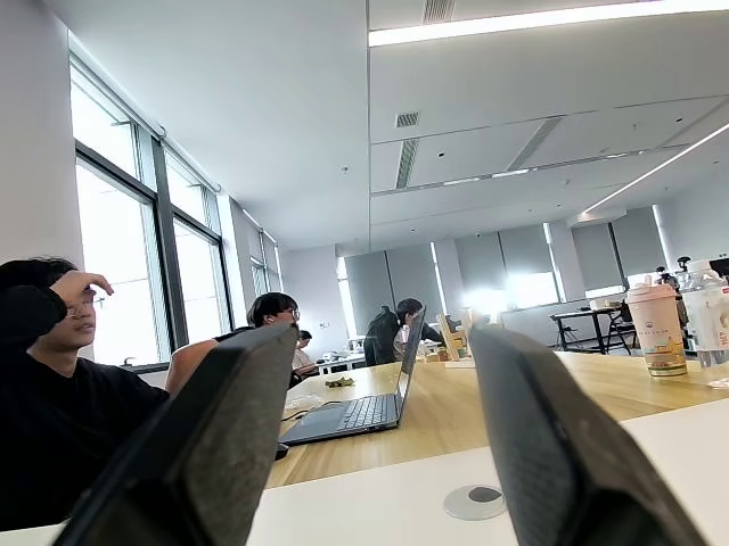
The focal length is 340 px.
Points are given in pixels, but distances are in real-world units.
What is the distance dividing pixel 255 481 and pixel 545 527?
57 millimetres

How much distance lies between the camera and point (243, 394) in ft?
0.22

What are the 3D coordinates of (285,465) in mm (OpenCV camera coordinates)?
(-136, 263, 538)

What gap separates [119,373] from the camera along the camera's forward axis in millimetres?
943

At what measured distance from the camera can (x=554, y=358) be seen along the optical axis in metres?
0.07

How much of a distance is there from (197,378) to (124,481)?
0.75 inches

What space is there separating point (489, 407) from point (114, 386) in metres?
1.12

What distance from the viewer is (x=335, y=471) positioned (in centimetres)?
46.9

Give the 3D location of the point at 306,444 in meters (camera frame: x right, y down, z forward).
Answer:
(-0.120, 0.268, 0.628)

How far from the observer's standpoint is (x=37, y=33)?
161.9 cm

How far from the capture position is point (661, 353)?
1.979 feet

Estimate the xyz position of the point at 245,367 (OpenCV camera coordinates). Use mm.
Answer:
(-25, 14, 67)

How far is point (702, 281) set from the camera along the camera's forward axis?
20.33 inches

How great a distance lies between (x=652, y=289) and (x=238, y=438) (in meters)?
0.74

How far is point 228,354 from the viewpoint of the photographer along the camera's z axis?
0.226 feet

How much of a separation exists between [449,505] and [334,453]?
29.9 centimetres

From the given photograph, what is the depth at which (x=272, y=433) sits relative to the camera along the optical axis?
0.279 feet
